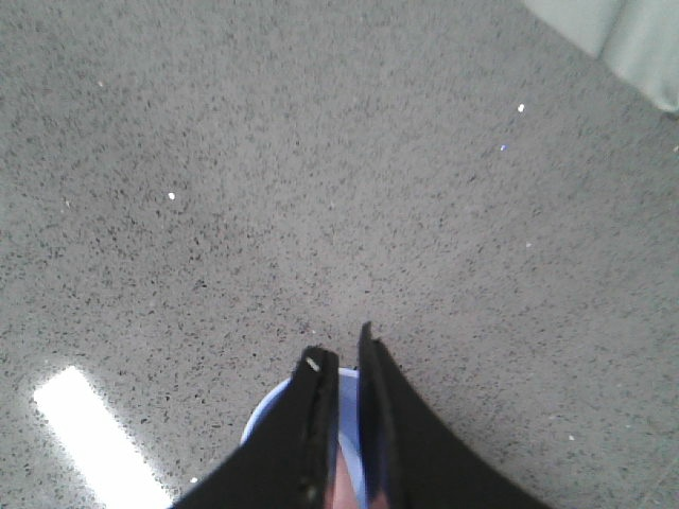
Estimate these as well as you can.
Where along the depth axis is pixel x=170, y=321, counting from the camera in centimetres? Tell me briefly. Depth: 34.2 cm.
Compute the norm of the vector from pixel x=453, y=290 to pixel x=368, y=47. I need it in centimetres. Tell me briefly. Approximately 23.2 cm.
Tell me the distance from the viewpoint to pixel x=626, y=442. I need it in centimetres. Tell me briefly. 33.6 cm.
Give the depth of pixel x=430, y=196 relative to the camera. I need it in centimetres. Tell me briefly. Around 40.2 cm.
Pixel x=352, y=29 to pixel x=192, y=208, how far in centimetres? Tell me briefly. Roughly 22.4 cm.
Using depth, how far is pixel x=626, y=442 from pixel x=170, y=321 in centimetres? Tell me briefly. Somewhere around 30.3 cm.
